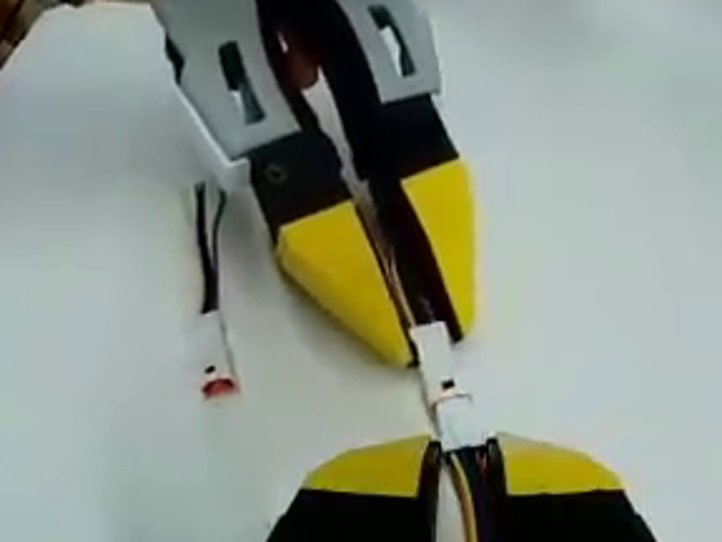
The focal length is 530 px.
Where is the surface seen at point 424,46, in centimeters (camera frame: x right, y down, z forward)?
(1.9, -7.0, 15.5)

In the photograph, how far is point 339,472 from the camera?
0.329 feet

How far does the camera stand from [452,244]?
0.492 ft

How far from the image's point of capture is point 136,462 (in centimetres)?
13.6

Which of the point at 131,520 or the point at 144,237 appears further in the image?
the point at 144,237

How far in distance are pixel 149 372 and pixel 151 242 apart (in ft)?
0.200

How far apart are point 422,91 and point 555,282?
0.079 m

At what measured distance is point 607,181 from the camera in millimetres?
212

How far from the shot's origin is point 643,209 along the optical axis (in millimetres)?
198

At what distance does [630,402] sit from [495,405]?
0.041 metres

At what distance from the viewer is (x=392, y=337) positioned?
0.475 feet

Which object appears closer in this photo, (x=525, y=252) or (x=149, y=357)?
(x=149, y=357)

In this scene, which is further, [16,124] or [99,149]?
[16,124]

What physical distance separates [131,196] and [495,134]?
17.1 centimetres

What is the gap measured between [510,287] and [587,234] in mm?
44

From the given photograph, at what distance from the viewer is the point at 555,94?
0.269 metres

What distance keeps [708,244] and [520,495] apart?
158 millimetres

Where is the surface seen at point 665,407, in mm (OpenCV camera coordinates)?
(89, 44, 136)

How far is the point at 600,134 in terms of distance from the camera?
0.239m

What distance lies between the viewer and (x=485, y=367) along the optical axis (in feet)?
0.504

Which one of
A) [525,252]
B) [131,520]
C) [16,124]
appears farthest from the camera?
[16,124]

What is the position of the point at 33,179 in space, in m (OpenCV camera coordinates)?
(-0.171, -0.040, 0.233)

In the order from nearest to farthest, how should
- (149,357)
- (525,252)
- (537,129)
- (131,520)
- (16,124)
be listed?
(131,520)
(149,357)
(525,252)
(537,129)
(16,124)
